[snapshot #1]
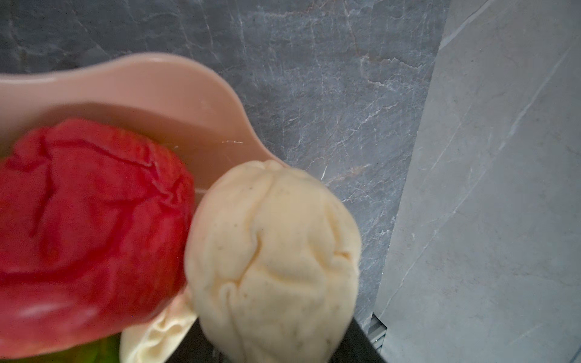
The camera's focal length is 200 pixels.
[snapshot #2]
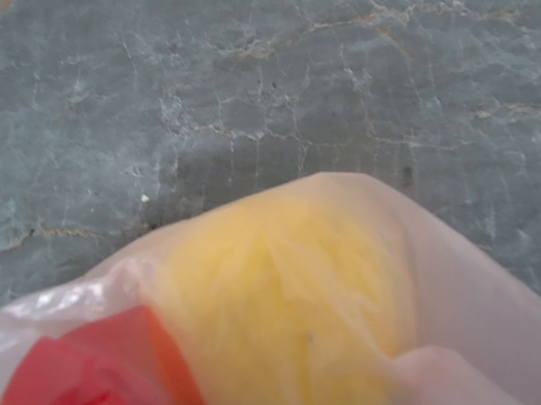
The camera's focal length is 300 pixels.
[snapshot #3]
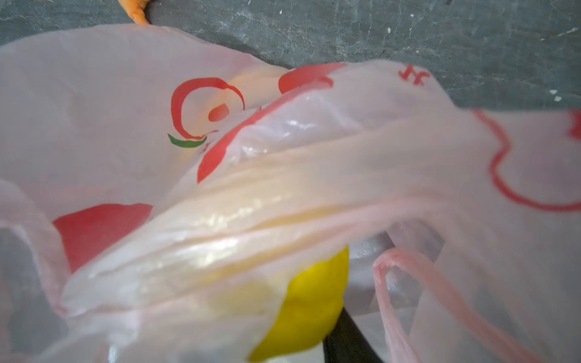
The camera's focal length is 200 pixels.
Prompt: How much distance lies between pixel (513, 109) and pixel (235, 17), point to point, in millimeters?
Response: 302 millimetres

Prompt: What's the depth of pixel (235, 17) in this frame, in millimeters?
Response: 238 millimetres

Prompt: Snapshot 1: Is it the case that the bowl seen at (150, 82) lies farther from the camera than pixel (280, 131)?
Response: no

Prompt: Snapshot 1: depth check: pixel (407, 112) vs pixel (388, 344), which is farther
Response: pixel (388, 344)

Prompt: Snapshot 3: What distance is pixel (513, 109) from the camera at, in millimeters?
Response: 197 millimetres

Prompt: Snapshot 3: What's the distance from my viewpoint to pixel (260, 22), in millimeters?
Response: 234 millimetres

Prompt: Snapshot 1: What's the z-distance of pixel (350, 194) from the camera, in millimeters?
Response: 236 millimetres

